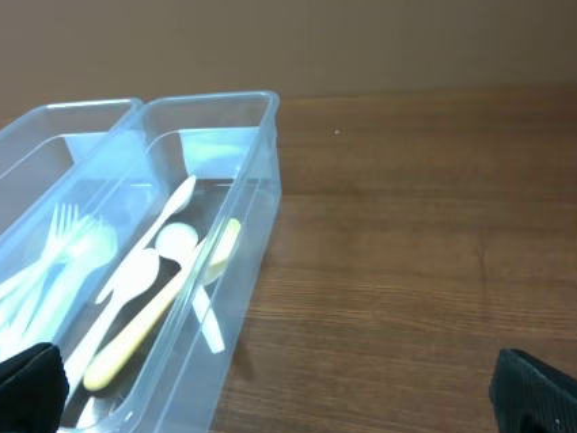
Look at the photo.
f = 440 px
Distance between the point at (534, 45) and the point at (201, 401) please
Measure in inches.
about 21.1 in
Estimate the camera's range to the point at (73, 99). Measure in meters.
about 0.685 m
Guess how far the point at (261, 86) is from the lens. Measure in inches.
about 24.2 in
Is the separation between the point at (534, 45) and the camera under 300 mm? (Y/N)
N
